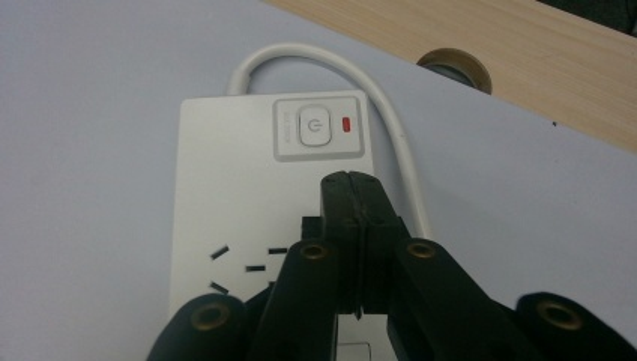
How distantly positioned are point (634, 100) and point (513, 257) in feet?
0.456

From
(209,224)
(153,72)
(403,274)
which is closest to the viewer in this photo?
(403,274)

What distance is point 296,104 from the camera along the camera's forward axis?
0.146 metres

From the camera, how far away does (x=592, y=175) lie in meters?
0.160

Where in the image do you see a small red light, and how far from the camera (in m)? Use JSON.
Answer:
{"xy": [346, 124], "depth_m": 0.143}

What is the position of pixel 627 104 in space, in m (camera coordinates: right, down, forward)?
(0.186, -0.045, 0.196)

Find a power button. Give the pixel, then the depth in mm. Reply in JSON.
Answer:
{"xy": [314, 127], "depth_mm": 143}

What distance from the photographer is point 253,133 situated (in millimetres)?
144

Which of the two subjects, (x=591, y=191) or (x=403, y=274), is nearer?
(x=403, y=274)

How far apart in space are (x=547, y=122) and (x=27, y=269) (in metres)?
0.264

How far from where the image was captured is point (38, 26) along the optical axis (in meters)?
0.188

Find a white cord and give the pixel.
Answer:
[391, 127]

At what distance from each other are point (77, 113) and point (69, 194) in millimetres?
45

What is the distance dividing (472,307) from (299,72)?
0.501ft

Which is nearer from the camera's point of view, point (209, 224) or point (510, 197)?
point (209, 224)

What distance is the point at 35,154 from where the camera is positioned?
167 mm

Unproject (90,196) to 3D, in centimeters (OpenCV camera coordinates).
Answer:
(-11.2, 0.8, 16.0)

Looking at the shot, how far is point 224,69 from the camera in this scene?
0.180 metres

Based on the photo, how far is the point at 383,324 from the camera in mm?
122

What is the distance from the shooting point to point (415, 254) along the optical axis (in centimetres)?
7.0
